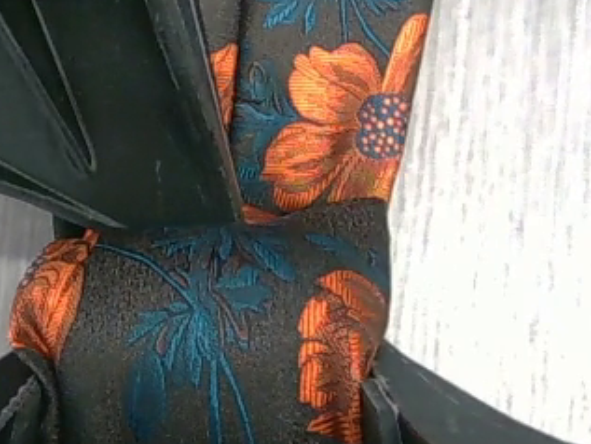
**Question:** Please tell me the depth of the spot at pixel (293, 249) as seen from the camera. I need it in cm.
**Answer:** 12.0 cm

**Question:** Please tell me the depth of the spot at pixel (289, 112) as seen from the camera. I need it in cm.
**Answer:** 14.8 cm

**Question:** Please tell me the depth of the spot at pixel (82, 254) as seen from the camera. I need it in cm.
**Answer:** 11.9 cm

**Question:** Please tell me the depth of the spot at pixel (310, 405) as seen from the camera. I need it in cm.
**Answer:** 10.7 cm

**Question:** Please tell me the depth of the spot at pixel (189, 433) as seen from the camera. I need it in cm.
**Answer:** 10.5 cm

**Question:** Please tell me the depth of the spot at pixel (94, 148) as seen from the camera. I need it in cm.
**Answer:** 11.7 cm

